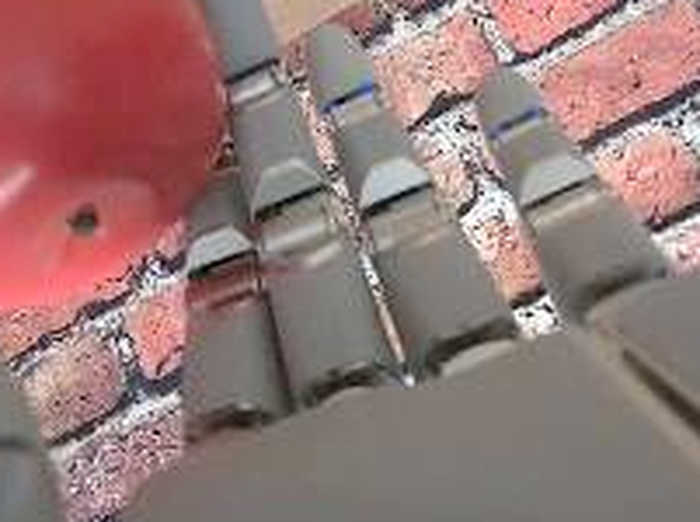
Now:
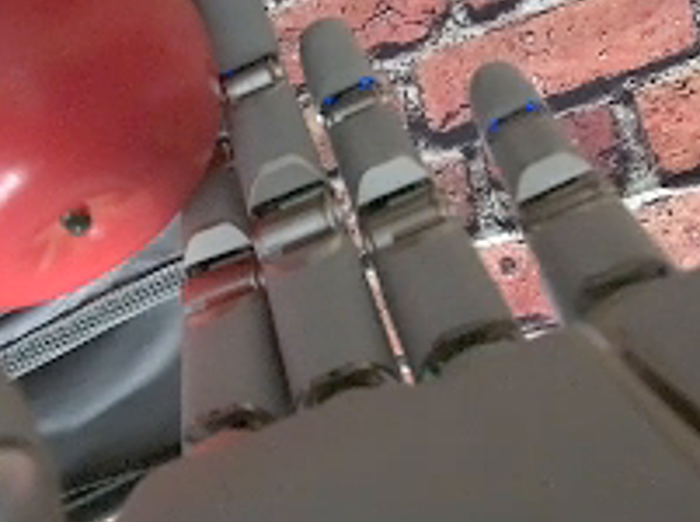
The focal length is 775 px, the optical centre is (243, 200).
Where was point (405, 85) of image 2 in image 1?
[117, 338]
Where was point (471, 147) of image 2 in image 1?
[185, 389]
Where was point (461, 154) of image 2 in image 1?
[177, 397]
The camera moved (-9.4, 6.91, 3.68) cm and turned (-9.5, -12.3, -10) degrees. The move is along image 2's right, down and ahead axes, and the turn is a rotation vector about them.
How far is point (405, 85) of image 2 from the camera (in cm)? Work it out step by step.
In image 1: (117, 338)
Lens distortion: small, but non-square pixels can throw off triangulation
Estimated depth ≈ 57.2 cm
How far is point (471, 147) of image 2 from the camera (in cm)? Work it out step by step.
In image 1: (185, 389)
Lens distortion: small, but non-square pixels can throw off triangulation
Estimated depth ≈ 55.3 cm
